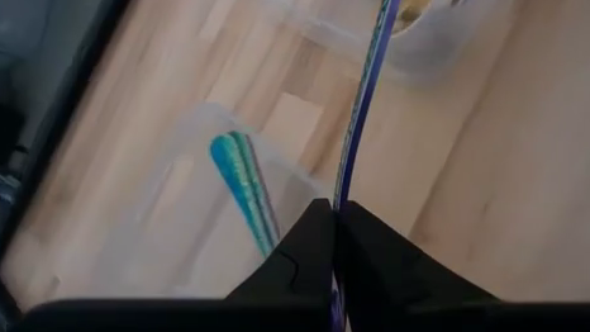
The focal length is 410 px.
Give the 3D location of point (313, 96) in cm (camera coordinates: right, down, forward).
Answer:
(1.3, -5.0, 29.3)

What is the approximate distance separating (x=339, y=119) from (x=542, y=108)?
0.120m

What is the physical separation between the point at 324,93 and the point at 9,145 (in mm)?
2266

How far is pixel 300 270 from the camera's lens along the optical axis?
6.7 centimetres

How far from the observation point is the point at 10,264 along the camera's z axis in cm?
42.4

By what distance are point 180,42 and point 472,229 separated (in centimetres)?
29.5

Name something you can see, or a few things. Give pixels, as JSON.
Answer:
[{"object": "spoon", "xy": [366, 84]}]

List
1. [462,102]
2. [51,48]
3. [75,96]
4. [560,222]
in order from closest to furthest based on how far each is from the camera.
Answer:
[560,222] → [462,102] → [75,96] → [51,48]

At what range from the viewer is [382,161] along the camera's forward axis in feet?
0.844

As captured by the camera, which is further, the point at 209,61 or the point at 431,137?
the point at 209,61

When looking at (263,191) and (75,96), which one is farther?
(75,96)

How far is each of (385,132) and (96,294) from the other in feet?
0.907

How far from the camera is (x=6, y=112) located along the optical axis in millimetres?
2119

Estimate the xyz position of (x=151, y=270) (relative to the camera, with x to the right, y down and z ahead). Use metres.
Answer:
(-0.114, 0.083, 0.329)

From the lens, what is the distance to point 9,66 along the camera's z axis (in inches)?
87.18

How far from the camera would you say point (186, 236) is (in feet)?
1.049

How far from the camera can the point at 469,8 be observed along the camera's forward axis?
9.90 inches

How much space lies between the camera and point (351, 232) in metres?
0.084
